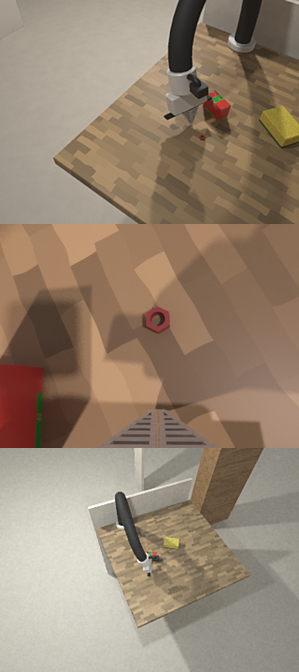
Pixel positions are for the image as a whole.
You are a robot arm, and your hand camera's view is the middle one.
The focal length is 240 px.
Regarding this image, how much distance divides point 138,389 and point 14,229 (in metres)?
0.137

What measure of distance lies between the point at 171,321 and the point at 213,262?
0.142ft

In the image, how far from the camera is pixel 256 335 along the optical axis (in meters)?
0.131

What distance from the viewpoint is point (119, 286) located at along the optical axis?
14.6 cm

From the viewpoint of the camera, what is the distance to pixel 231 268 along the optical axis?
13.9cm

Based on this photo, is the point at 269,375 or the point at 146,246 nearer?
the point at 269,375

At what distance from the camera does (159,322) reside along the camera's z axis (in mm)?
139

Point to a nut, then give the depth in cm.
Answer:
(154, 313), 13.5 cm

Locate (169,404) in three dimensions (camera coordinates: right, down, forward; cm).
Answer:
(1.1, 3.7, 13.0)

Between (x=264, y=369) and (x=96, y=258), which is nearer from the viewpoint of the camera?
(x=264, y=369)

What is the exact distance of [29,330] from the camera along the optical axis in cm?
14.8

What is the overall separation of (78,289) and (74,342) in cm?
3.4

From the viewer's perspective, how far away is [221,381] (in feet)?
0.422

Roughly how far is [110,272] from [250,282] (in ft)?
0.272

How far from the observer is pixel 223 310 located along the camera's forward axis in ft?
0.444

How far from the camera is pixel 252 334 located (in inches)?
5.15

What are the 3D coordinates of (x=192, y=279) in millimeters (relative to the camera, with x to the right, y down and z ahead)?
(25, -34, 141)
